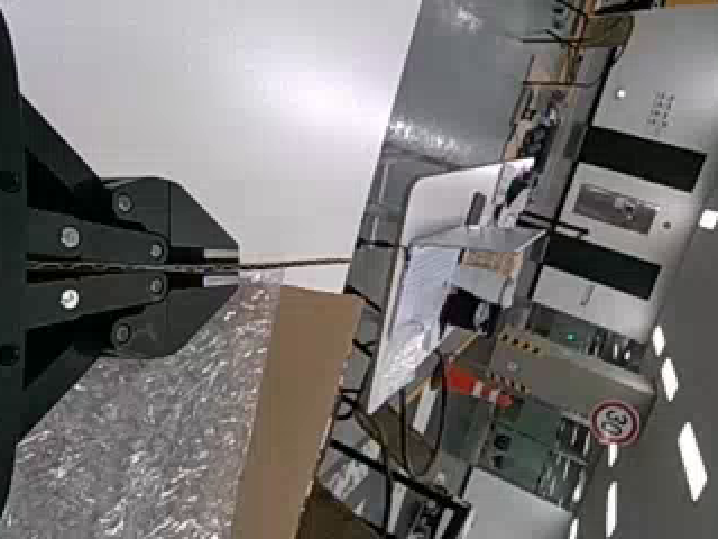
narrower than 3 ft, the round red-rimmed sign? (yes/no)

yes

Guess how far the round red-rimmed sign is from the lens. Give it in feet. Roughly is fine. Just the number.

15

